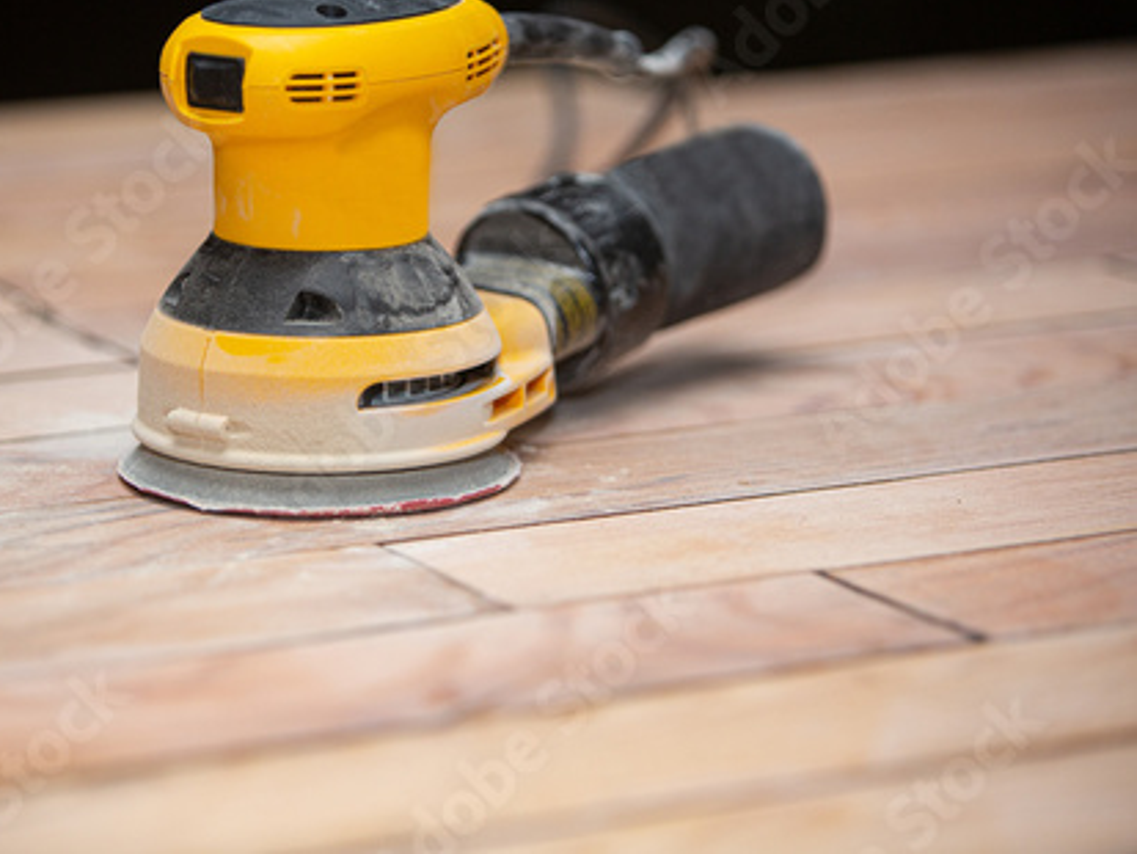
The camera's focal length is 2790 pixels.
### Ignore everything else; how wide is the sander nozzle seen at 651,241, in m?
0.059 metres wide.

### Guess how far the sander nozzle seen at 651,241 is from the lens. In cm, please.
It's 98.1 centimetres away.

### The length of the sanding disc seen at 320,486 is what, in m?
close to 0.123 metres

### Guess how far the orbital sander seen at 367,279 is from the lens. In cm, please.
87.7 centimetres.

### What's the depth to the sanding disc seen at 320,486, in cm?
Close to 88.3 centimetres.

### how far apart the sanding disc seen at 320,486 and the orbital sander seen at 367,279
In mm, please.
They're about 67 millimetres apart.

